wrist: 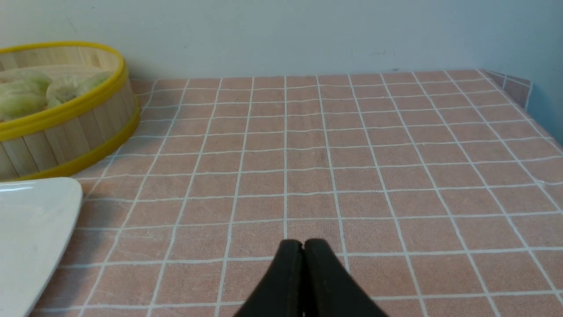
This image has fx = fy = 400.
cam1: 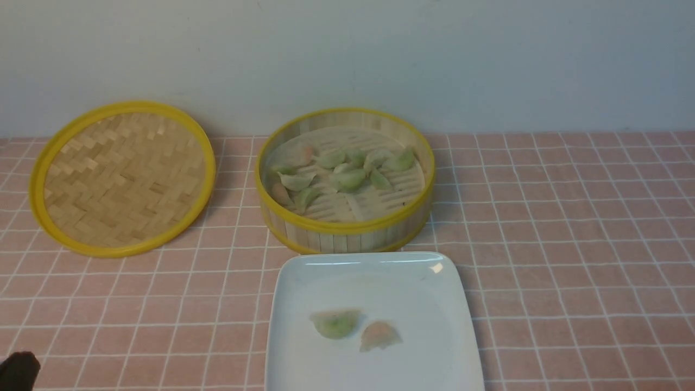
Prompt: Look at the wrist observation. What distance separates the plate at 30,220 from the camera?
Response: Approximately 0.357 metres.

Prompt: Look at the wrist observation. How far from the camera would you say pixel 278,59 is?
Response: Approximately 0.599 metres.

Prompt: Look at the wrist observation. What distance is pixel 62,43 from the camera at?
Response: Approximately 0.558 metres.

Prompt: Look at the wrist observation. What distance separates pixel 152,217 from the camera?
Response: Approximately 0.363 metres.

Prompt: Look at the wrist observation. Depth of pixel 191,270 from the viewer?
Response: Approximately 0.312 metres.

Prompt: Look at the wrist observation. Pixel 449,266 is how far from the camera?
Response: Approximately 0.305 metres.

